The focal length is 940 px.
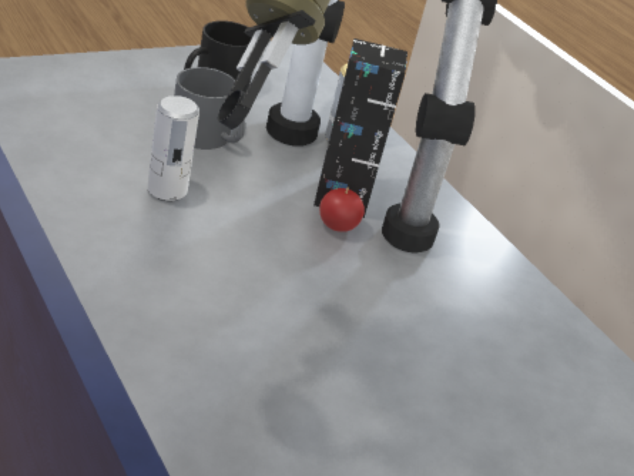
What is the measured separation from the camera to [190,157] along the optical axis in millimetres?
1212

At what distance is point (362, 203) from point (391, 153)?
0.746 ft

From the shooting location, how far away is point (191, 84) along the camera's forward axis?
1380mm

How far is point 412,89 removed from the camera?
1919 millimetres

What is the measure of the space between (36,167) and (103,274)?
0.23m

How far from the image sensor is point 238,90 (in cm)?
94.0

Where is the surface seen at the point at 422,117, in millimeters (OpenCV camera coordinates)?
(131, -150, 1160)

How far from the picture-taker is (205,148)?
1357mm

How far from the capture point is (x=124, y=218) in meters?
1.20

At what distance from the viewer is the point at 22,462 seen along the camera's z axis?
70.8 cm

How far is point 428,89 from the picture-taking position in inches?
73.85

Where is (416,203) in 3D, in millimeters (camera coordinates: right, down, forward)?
(131, -46, 1226)

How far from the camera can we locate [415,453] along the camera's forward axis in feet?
3.22

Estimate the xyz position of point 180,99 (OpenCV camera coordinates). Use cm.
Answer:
(-17.3, -17.7, 119.1)
